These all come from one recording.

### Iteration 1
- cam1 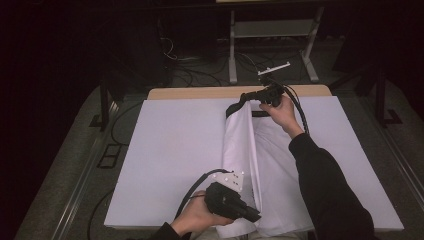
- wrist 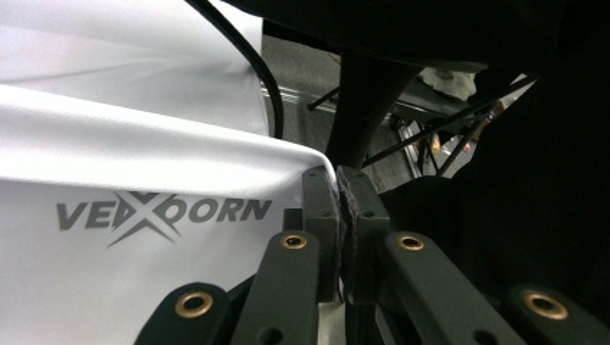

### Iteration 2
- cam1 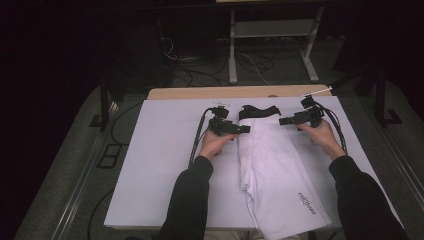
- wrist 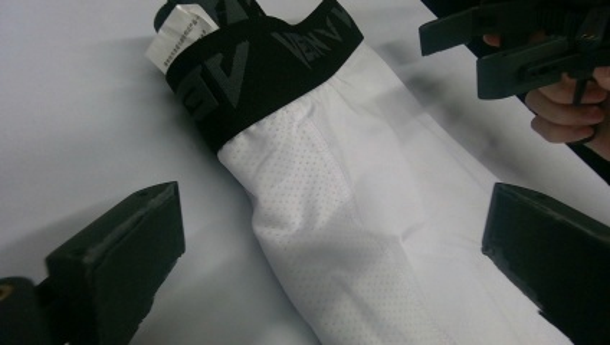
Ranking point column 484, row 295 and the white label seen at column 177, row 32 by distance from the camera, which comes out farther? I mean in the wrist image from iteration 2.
point column 484, row 295

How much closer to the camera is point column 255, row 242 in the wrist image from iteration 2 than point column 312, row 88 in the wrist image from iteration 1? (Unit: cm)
137.6 cm

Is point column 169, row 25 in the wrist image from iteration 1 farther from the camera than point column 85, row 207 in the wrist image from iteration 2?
yep

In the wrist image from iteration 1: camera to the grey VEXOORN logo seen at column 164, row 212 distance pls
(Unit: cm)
17.8 cm

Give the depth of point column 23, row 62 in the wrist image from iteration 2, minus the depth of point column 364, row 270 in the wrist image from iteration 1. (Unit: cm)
3.7 cm

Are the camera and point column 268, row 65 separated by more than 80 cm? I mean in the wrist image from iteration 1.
yep

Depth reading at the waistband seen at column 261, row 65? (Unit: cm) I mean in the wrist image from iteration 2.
11.9 cm

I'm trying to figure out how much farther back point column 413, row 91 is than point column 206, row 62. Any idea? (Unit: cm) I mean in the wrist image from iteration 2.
14.8 cm

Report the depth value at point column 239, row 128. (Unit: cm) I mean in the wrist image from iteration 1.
24.0 cm

